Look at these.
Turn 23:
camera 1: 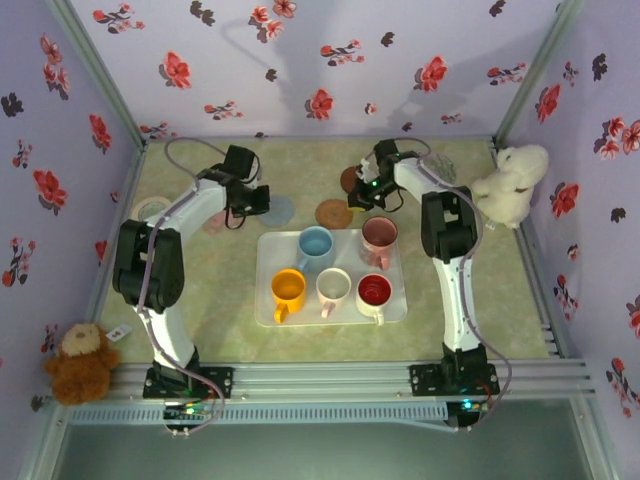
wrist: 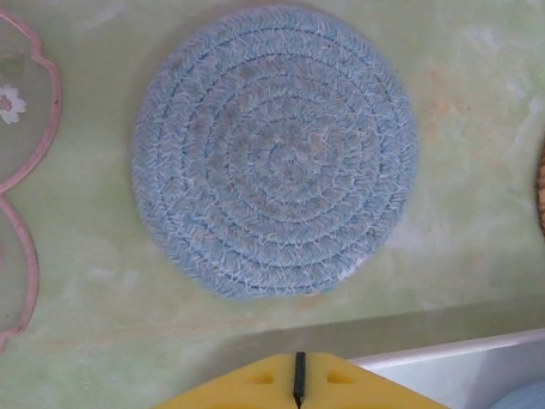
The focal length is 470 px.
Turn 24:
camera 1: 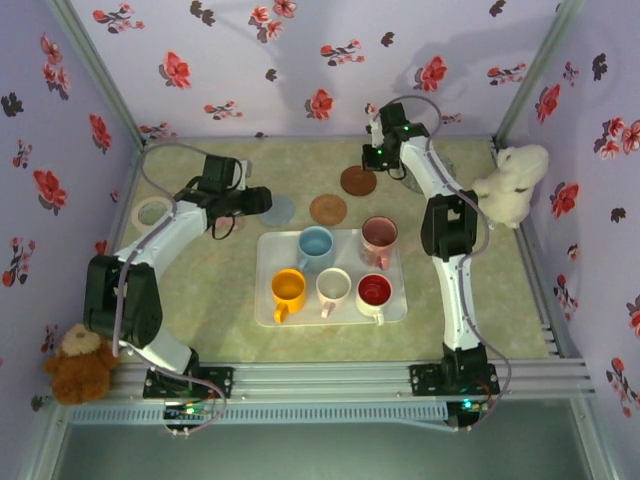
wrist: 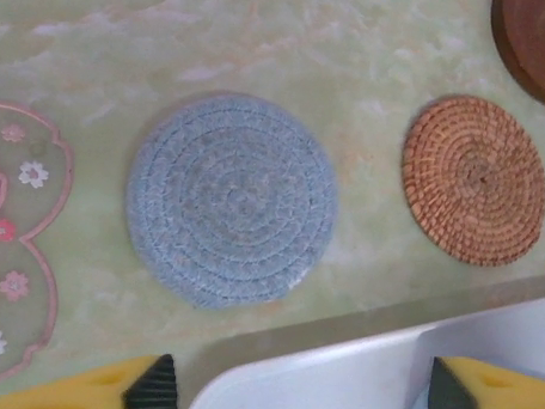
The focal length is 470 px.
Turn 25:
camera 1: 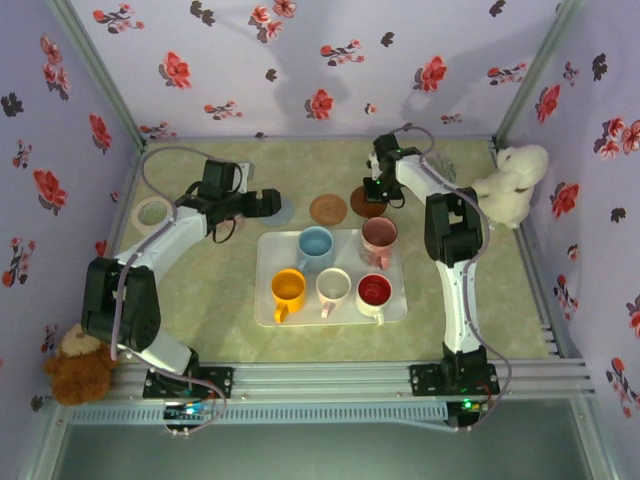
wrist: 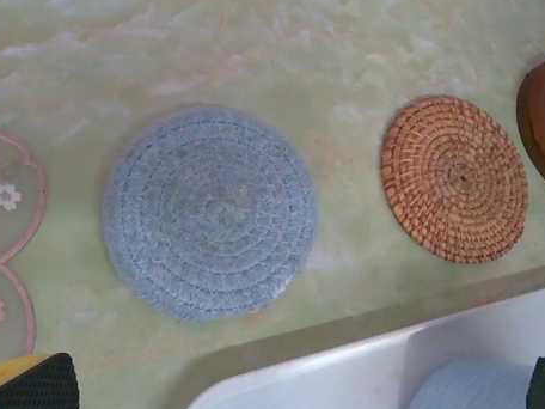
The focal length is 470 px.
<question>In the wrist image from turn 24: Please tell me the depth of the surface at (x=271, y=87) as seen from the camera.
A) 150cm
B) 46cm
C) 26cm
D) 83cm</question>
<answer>C</answer>
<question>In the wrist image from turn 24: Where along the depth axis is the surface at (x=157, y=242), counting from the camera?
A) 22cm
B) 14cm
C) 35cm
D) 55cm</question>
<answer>A</answer>
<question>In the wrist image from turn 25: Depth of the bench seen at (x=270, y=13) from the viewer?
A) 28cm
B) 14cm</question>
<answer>A</answer>
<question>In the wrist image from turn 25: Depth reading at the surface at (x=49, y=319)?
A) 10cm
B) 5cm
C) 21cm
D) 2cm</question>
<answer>C</answer>
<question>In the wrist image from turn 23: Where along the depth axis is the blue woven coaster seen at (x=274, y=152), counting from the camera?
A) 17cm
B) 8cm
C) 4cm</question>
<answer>A</answer>
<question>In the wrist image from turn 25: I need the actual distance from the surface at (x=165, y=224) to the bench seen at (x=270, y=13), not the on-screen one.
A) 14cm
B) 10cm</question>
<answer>A</answer>
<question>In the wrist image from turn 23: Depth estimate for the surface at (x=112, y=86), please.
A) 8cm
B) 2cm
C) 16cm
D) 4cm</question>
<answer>C</answer>
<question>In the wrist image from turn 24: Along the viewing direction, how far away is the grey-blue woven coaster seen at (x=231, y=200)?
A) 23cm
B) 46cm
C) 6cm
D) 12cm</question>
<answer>A</answer>
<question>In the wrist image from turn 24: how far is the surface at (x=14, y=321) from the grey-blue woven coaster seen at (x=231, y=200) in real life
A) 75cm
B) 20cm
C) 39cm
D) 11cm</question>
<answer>D</answer>
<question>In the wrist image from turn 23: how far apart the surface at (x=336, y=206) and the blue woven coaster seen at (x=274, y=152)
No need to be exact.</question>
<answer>3cm</answer>
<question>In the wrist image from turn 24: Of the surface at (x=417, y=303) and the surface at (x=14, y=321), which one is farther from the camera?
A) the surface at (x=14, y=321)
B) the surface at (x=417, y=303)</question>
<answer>B</answer>
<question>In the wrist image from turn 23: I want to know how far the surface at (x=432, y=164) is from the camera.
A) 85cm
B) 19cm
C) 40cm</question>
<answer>B</answer>
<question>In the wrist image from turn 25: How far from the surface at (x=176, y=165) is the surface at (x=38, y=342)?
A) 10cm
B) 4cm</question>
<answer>A</answer>
